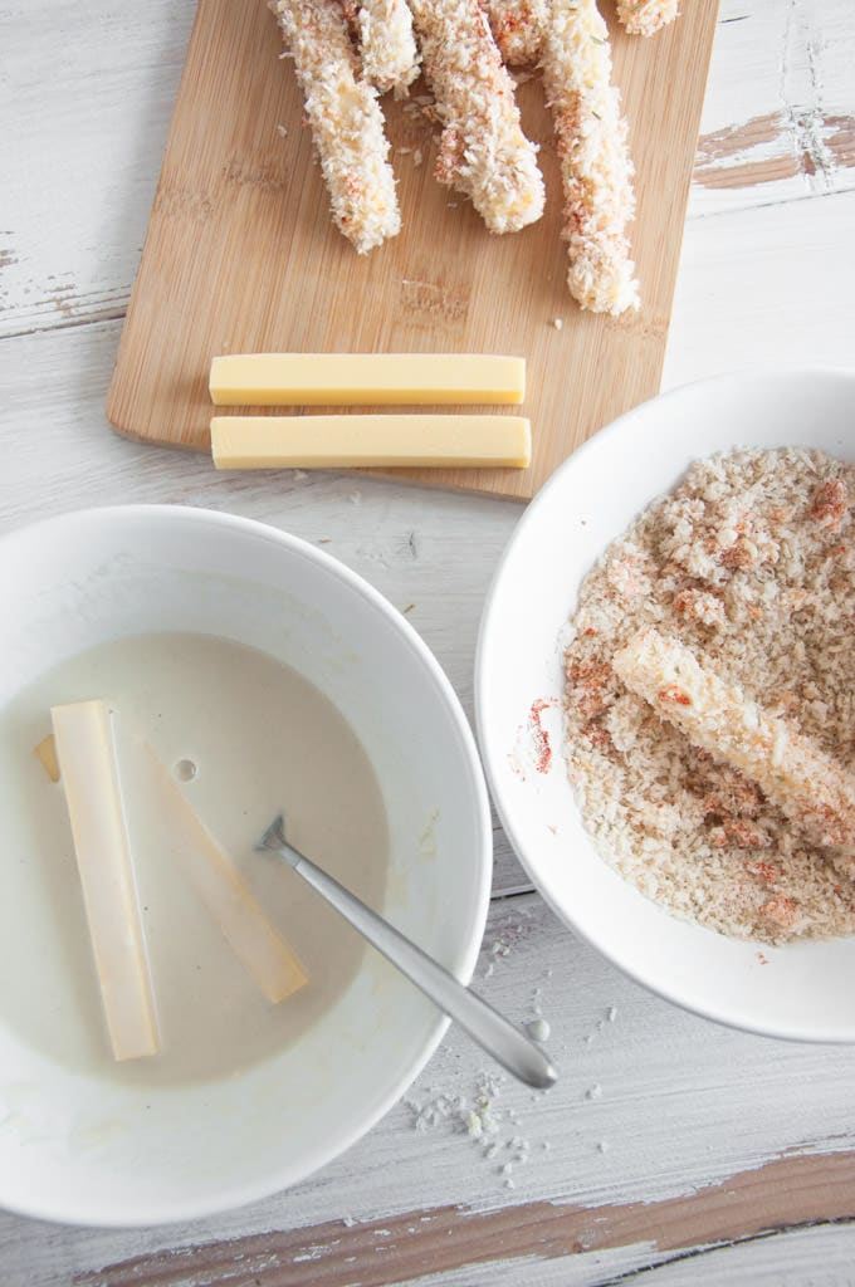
From the viewpoint of this photo, the metal spoon is 424 mm away.
From where the picture was taken, the plain cheese stick near (107,874) is about 474 mm away.
The z-distance from the camera to point (170,782) is 487 mm.
The straight-line distance between the metal spoon near (421,970) and the plain cheese stick near (107,874) is 108 mm.
The camera sees point (844,342) at a depth of 538 mm.
Seen from the camera, point (277,390) lies at a depth of 519 mm.
